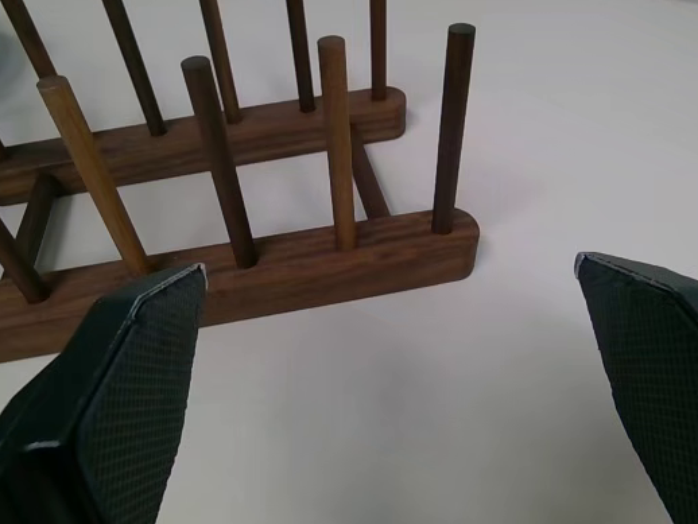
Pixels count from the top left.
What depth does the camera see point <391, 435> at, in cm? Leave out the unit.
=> 15.9
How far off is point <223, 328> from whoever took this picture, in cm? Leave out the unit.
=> 19.4
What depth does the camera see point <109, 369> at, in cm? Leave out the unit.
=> 6.4
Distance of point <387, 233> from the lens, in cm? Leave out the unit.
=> 20.1
